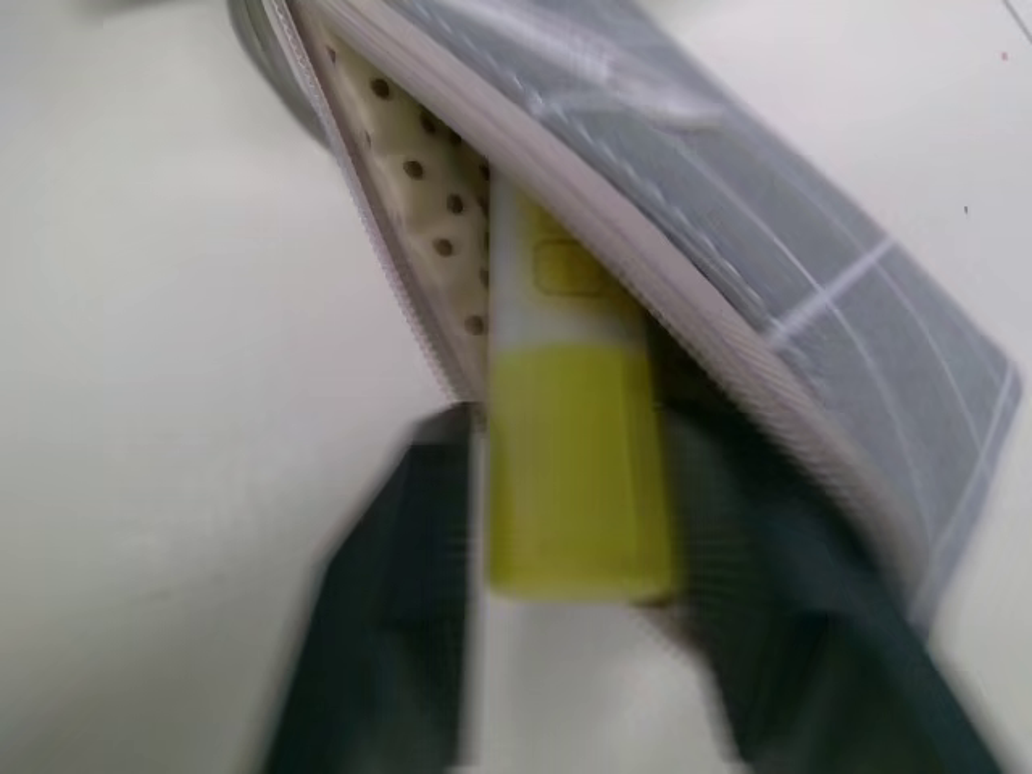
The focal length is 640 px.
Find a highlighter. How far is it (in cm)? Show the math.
Location: (574, 461)
Edge pixels: (489, 392), (653, 392)
Apparent size = 653 − 489 = 164 px
Actual size ≈ 2.4 cm
Distance from the camera = focal length × actual size ÷ apparent size = 640 × 2.4 ÷ 164 = 9.4 cm
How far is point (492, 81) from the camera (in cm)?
7.7
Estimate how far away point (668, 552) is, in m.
0.081
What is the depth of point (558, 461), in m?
0.087
